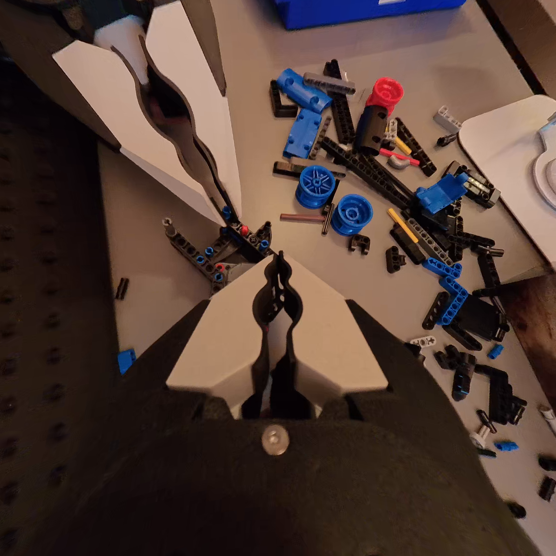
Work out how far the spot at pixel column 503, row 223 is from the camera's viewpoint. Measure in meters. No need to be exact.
about 0.23m
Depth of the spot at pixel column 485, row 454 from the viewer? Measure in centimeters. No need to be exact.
about 17cm
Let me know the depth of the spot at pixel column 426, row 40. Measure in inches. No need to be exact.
about 12in
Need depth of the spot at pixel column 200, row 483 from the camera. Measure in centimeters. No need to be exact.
about 4cm
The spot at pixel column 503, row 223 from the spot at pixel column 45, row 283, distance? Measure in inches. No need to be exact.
about 15in
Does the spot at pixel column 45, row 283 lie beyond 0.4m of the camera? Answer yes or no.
no
